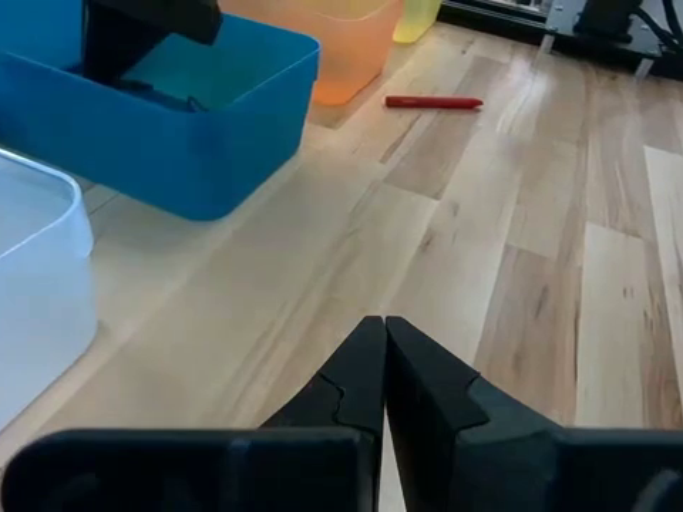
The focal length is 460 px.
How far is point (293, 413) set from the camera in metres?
0.06

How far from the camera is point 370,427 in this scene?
0.190ft

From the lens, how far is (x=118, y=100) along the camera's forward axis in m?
0.21

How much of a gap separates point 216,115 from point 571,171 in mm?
256

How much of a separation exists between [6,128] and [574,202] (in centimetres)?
35.0

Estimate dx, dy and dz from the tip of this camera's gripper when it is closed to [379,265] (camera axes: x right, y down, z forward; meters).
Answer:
(0.008, -0.015, 0.131)

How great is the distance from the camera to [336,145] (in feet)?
1.06

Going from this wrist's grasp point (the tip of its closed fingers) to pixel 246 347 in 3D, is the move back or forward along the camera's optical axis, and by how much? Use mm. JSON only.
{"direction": "forward", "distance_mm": 88}

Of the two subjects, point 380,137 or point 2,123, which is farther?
point 380,137

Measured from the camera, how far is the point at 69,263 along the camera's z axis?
6.04 inches

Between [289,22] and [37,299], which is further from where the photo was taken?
[289,22]

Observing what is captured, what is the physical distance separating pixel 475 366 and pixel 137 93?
0.30 meters

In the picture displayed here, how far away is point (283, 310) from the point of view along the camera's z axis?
0.21 metres

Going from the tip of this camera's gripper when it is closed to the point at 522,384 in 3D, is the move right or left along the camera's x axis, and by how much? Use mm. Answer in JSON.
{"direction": "right", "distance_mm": 66}

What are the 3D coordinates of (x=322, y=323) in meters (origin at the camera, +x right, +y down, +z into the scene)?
(-0.009, 0.031, 0.210)

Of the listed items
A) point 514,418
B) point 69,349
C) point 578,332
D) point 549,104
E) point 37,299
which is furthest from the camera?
point 549,104

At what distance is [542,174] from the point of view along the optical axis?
326mm

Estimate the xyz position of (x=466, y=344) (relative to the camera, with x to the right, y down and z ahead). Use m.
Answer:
(0.057, 0.041, 0.209)

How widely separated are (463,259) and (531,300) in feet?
0.13

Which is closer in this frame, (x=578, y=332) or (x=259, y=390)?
(x=259, y=390)

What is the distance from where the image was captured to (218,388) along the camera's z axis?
0.18m

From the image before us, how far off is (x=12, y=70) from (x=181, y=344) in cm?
16.1

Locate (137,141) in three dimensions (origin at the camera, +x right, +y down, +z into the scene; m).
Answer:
(-0.098, -0.055, 0.222)

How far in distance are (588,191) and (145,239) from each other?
283 mm

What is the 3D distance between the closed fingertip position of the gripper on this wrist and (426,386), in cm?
3.9

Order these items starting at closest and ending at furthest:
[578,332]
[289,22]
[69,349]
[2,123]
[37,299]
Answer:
[37,299] < [69,349] < [578,332] < [2,123] < [289,22]

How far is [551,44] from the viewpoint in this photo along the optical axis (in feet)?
1.71
